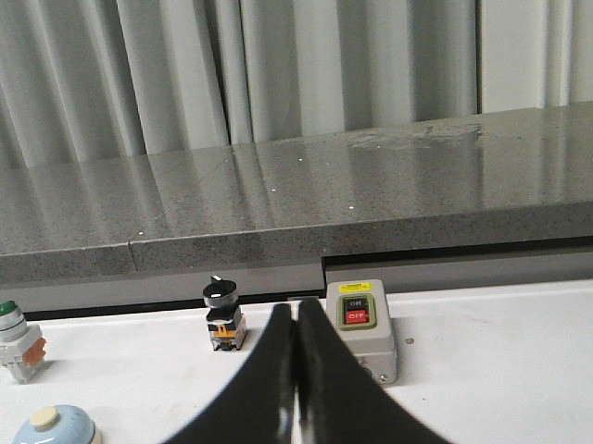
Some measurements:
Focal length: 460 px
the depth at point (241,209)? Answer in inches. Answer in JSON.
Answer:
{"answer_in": 23.8}
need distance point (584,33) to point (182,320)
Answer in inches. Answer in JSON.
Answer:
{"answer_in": 39.1}
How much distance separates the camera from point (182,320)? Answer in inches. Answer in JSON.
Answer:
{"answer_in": 21.1}
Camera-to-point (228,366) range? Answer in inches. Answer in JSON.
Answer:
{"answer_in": 17.5}
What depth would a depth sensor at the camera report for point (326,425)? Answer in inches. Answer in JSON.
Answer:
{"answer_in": 2.5}
